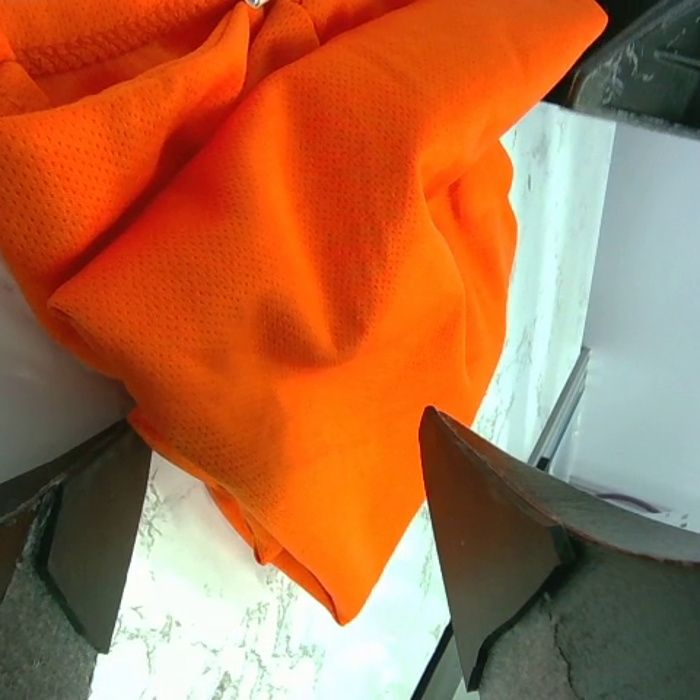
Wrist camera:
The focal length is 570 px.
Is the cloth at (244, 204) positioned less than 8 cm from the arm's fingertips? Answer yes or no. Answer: Yes
